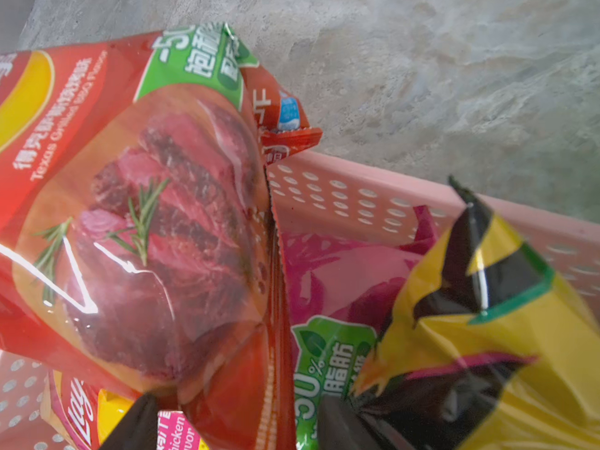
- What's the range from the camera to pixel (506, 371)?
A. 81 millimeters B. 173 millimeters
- A
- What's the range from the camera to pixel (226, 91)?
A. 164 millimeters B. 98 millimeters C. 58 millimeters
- B
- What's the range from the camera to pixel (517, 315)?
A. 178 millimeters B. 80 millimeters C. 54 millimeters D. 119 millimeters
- B
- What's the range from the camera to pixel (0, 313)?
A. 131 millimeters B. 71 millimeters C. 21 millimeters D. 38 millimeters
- B
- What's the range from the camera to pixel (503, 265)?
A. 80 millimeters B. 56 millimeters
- A
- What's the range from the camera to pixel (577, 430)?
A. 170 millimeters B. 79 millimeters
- B
